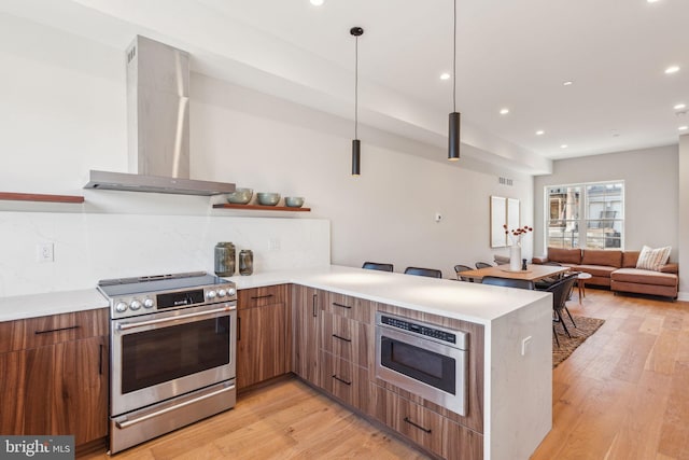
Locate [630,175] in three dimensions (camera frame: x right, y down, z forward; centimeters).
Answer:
(625, -120, 744)

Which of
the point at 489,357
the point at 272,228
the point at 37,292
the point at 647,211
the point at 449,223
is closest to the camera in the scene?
the point at 489,357

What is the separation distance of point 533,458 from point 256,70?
3.47m

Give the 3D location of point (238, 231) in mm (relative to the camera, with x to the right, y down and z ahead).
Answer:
(-1010, 10, 3240)

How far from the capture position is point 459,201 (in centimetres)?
627

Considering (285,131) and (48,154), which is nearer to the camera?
(48,154)

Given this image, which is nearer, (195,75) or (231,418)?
(231,418)

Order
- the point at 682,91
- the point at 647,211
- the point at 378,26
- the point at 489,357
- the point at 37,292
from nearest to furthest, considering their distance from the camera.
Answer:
the point at 489,357 < the point at 37,292 < the point at 378,26 < the point at 682,91 < the point at 647,211

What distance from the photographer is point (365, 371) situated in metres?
2.30

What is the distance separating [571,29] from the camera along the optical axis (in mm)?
2941

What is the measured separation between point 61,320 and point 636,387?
4262mm

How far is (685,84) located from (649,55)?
122 centimetres

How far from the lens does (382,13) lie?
275cm

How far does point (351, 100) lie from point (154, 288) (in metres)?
2.68

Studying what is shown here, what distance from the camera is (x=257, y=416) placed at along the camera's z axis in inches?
96.9

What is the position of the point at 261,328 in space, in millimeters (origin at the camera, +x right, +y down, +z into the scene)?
(-676, 793, 2754)

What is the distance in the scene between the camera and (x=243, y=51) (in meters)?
2.87

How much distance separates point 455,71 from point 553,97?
1.71 m

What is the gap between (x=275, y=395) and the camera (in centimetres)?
275

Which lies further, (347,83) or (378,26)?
(347,83)

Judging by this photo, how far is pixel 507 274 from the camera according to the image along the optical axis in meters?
4.56

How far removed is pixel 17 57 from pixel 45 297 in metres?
1.61

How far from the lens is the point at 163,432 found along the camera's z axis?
2.21 metres
